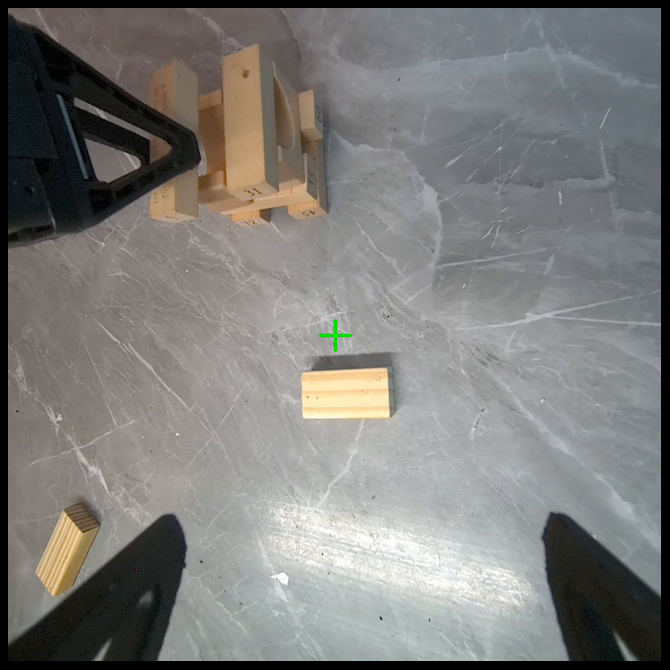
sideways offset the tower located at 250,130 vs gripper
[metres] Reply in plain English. Seen from the wrist camera, the tower located at 250,130 is offset from the fingertips by 0.058 m left.
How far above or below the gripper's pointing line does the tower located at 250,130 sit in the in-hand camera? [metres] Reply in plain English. In the wrist camera image, the vertical offset of the tower located at 250,130 from the gripper's pointing line is 0.086 m up.
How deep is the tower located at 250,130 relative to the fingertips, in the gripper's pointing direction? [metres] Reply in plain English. In the gripper's forward direction, the gap from the tips to the tower located at 250,130 measures 0.159 m.
